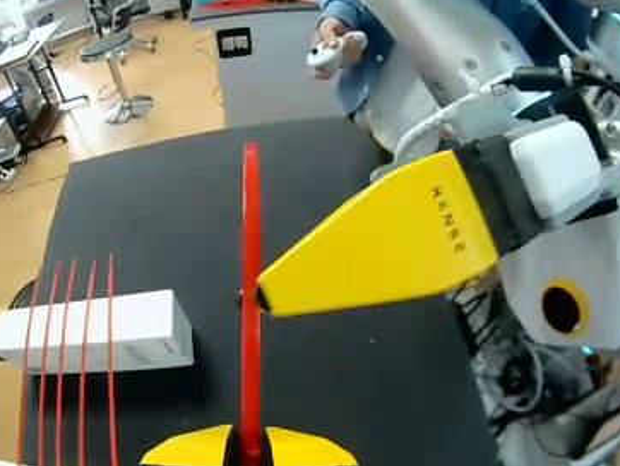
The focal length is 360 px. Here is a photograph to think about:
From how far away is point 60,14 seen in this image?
316.5 cm

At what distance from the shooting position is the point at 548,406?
92.0 centimetres

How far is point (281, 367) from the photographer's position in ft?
1.526

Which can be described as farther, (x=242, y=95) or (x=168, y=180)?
(x=242, y=95)

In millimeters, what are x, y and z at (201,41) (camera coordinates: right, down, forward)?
(-974, -1892, 3072)

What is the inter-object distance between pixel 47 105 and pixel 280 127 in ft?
8.881

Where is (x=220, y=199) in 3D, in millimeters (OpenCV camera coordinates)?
(-164, -63, 655)

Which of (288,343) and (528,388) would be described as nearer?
(288,343)

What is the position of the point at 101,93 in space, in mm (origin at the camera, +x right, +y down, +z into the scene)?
(-1650, -1213, 2482)

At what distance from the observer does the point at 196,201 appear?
25.60 inches

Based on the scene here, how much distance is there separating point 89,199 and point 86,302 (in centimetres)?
35.3

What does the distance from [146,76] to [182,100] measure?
2.108 feet

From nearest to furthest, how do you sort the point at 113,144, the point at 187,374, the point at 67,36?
the point at 187,374
the point at 113,144
the point at 67,36

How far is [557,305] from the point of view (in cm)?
13.3

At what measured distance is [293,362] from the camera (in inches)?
18.52

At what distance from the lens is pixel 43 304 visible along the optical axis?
1.614 feet

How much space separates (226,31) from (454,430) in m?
1.683

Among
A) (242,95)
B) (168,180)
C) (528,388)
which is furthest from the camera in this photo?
(242,95)

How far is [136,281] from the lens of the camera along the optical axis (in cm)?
53.5

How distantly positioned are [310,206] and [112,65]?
6.549 feet

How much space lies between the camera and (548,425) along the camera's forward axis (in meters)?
0.848

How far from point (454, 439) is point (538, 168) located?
1.503 ft

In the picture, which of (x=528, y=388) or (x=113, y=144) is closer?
(x=528, y=388)
